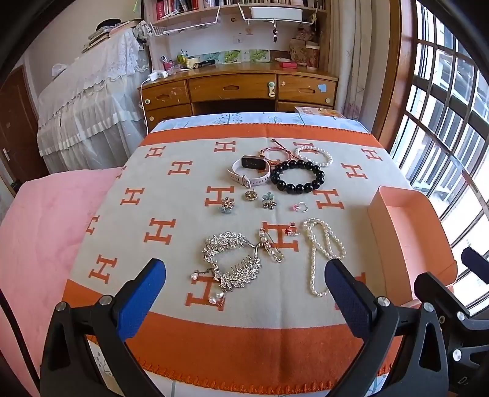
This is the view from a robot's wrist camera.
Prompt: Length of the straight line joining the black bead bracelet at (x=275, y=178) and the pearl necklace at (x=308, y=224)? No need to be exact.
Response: As the crow flies, the black bead bracelet at (x=275, y=178) to the pearl necklace at (x=308, y=224) is 9cm.

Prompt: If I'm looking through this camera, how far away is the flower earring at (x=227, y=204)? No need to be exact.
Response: In this image, the depth of the flower earring at (x=227, y=204) is roughly 27cm.

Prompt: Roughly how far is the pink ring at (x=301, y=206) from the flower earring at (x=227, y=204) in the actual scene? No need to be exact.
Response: The distance from the pink ring at (x=301, y=206) to the flower earring at (x=227, y=204) is 11cm.

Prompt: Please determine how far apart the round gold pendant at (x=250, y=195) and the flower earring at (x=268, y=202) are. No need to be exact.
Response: The flower earring at (x=268, y=202) lies at a distance from the round gold pendant at (x=250, y=195) of about 3cm.

